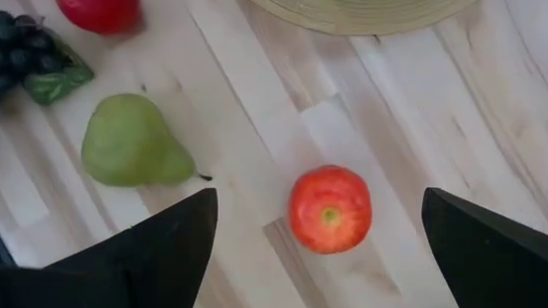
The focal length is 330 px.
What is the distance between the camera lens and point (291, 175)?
322 mm

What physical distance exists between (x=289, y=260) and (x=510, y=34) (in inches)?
12.25

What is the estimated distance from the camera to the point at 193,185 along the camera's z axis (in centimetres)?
32.8

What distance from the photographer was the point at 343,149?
0.32 meters

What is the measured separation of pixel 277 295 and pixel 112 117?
223mm

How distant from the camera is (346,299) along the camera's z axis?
32.1cm

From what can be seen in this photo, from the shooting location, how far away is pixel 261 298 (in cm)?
32.6

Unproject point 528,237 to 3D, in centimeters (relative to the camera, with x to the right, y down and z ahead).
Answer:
(5.5, 1.8, 6.8)

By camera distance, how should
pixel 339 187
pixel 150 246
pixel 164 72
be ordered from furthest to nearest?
pixel 164 72 → pixel 339 187 → pixel 150 246

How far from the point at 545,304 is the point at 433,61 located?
299 millimetres

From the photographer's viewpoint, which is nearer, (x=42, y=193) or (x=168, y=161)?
(x=168, y=161)

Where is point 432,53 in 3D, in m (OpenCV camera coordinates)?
(0.156, -0.099, 0.311)

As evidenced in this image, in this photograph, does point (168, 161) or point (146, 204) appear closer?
point (168, 161)

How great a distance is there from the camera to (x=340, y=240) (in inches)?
10.08

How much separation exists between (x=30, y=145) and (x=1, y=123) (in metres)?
0.04

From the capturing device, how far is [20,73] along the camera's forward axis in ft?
0.96

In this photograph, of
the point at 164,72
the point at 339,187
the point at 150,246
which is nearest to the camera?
the point at 150,246

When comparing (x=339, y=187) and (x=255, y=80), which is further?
(x=255, y=80)

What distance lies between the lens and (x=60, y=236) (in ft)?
1.11

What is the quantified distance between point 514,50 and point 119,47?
0.39 m

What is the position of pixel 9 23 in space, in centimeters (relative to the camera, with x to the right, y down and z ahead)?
(-23.3, -11.5, 29.6)

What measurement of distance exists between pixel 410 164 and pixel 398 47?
11.6 cm

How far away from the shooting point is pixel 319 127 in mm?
319
